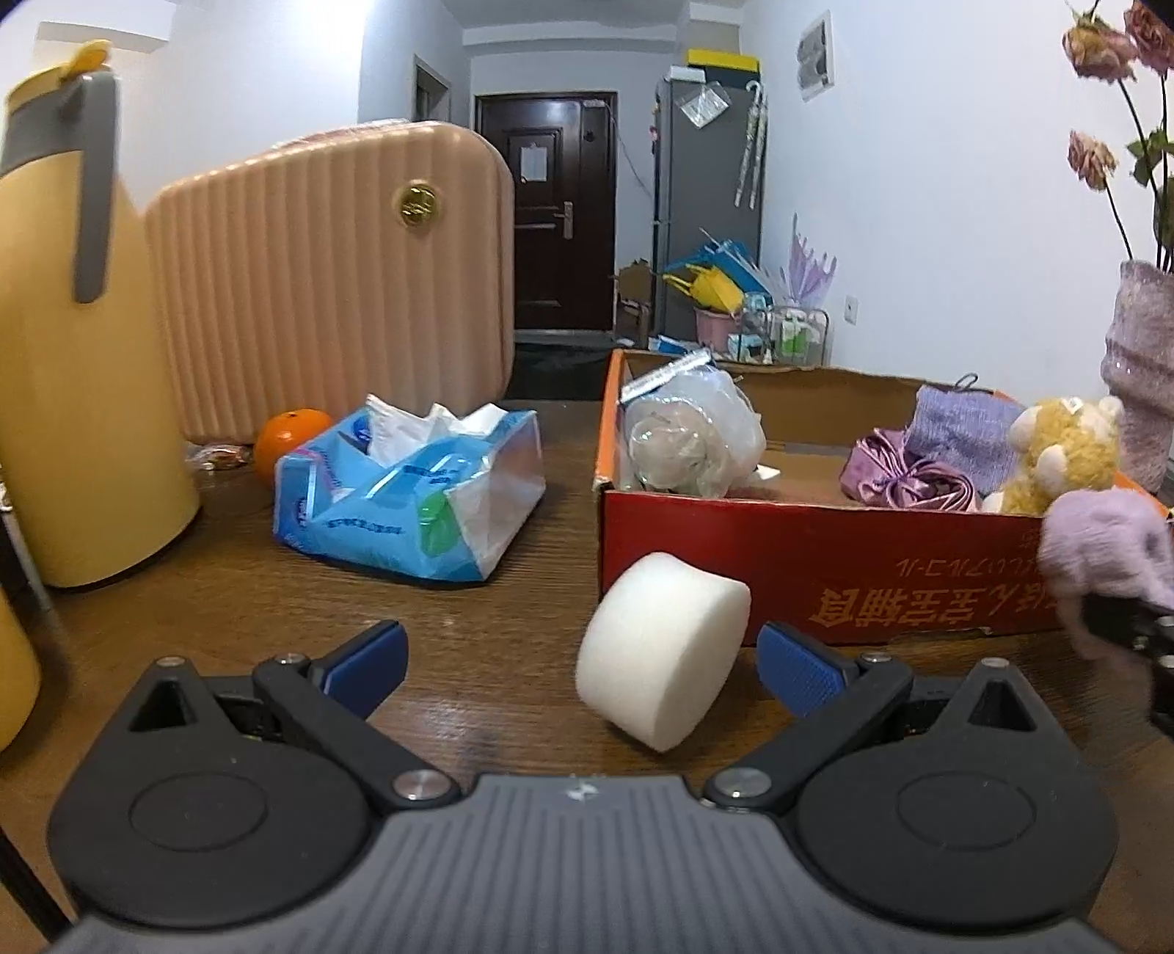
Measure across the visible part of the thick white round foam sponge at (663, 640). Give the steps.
Real span ≈ 5.4 cm
Opposite edges: (617, 726), (702, 570)
Span in pixels = √((702 − 617)² + (726 − 570)²) = 178 px
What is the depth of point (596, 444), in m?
0.407
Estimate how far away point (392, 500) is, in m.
0.248
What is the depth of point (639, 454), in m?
0.247
